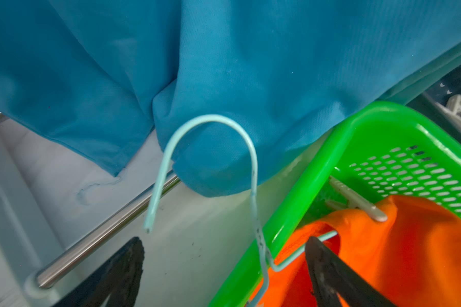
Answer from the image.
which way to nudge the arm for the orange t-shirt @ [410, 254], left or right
Hmm, right.

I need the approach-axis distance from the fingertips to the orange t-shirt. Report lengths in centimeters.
Around 3.7 cm to go.

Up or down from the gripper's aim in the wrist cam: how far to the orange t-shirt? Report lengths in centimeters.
Nudge it 6.3 cm down.

